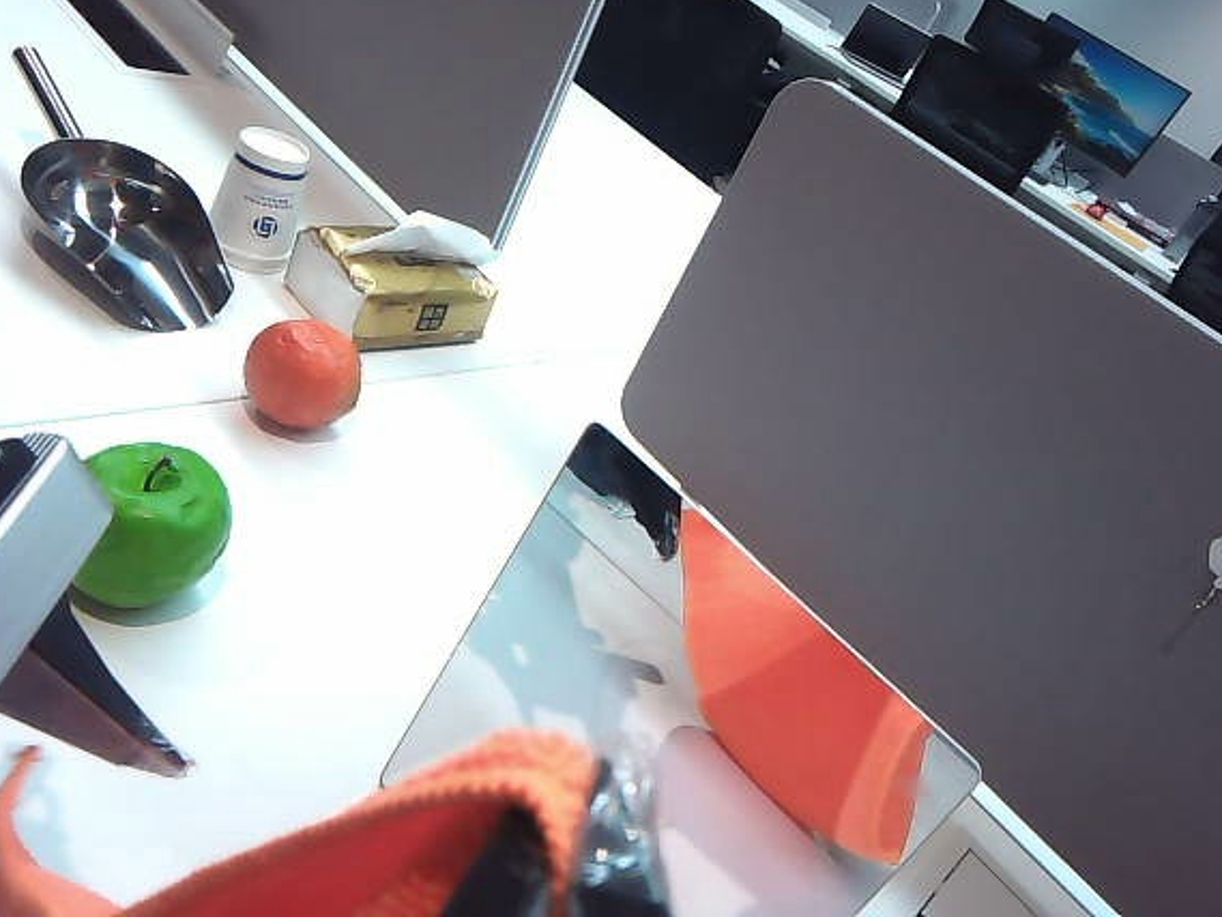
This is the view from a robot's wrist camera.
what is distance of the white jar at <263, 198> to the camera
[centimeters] approx. 77.4 cm
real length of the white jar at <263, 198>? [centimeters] approx. 11.3 cm
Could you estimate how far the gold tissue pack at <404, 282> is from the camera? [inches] approx. 30.4 in
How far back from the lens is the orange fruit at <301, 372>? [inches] approx. 24.6 in
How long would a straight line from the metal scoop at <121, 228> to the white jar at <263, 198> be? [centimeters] approx. 10.5 cm
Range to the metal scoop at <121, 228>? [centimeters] approx. 71.0 cm
